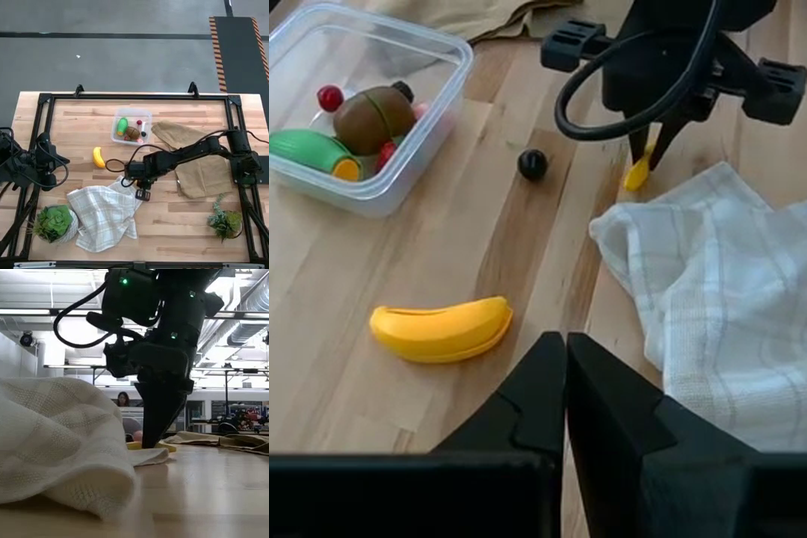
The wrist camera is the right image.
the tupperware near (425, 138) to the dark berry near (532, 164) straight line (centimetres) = 8.9
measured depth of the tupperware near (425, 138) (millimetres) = 361
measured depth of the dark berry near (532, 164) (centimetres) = 39.8
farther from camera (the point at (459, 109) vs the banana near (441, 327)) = point at (459, 109)
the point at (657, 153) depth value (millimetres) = 375
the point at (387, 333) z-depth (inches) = 12.4
